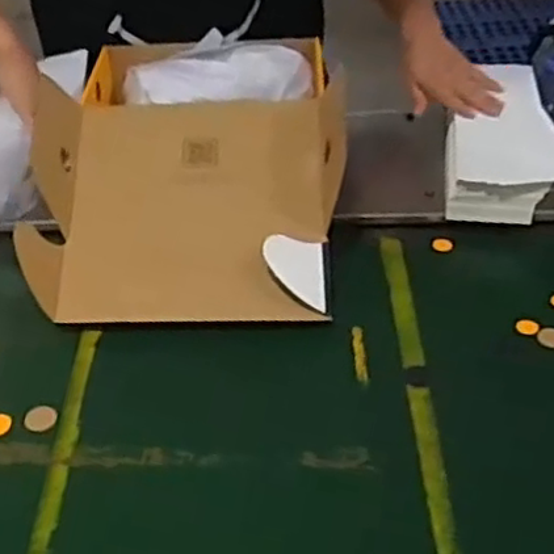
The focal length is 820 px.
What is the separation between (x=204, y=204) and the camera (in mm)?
975

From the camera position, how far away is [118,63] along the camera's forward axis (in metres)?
1.230

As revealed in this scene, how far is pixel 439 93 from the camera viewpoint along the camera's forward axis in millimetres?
1134

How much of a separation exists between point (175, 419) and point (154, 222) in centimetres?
24.9

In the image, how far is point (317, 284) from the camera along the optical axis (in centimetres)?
91.2

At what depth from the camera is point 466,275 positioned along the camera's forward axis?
99.1 centimetres

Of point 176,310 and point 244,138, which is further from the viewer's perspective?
point 244,138

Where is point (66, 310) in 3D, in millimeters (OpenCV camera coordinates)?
(-237, 37, 904)

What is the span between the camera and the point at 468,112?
109.9 centimetres

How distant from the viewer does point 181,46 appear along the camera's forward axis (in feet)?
3.988

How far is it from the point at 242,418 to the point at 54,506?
216 mm

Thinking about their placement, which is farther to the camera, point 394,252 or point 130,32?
point 130,32

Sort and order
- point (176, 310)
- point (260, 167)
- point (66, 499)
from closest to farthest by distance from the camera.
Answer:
point (66, 499) < point (176, 310) < point (260, 167)

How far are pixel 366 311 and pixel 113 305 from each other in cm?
28.5

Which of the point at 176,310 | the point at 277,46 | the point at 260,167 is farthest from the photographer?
the point at 277,46

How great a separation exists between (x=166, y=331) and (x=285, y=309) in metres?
0.139

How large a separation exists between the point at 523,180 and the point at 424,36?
0.304 meters

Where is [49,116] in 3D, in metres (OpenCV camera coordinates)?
(-0.285, -0.200, 1.022)

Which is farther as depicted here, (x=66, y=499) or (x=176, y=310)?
(x=176, y=310)

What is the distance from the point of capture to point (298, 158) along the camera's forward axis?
0.990m

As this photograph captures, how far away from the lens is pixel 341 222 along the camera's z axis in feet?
3.479

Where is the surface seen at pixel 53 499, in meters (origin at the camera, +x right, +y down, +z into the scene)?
(-0.206, 0.205, 0.730)

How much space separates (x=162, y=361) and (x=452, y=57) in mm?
589
